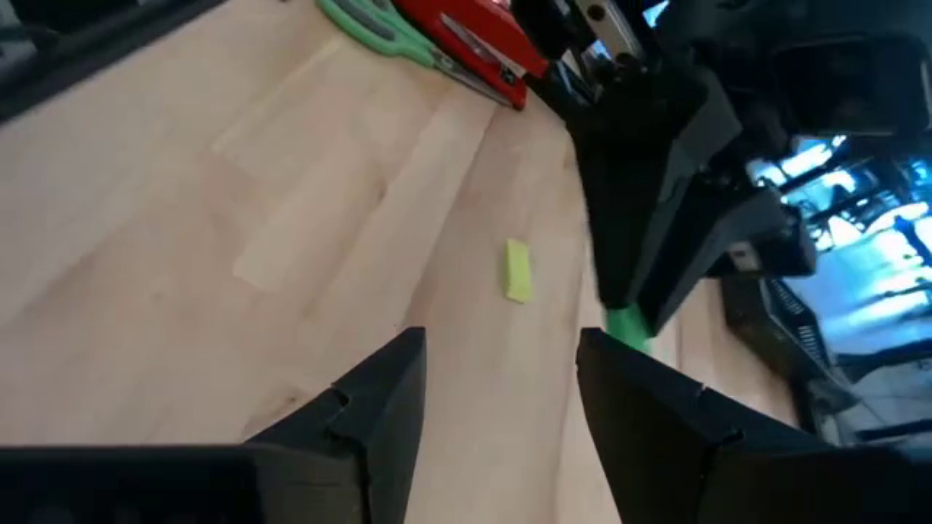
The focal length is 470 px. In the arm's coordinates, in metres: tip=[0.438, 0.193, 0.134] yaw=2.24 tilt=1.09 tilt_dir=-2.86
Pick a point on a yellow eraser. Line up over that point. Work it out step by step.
Yellow eraser: at (517, 272)
Spot straight below the gripper: (291, 461)
Error right in the picture ≈ 0.143 m
Error up in the picture ≈ 0.156 m
Picture right, in the arm's axes = (cos(yaw), sin(yaw)) = (cos(2.24), sin(2.24)) = (-0.620, 0.784)
Picture up, in the arm's axes = (-sin(yaw), cos(yaw)) = (-0.784, -0.620)
Move = error right * picture right + error up * picture up = 0.143 * (-0.620, 0.784) + 0.156 * (-0.784, -0.620) = (-0.211, 0.015) m
New position = tip + move = (0.438, 0.193) + (-0.211, 0.015) = (0.227, 0.208) m
Length of the move = sqrt((-0.211)^2 + 0.015^2) = 0.212 m
Lined up before moving (within 0.02 m)? 0.212 >= 0.02, so no
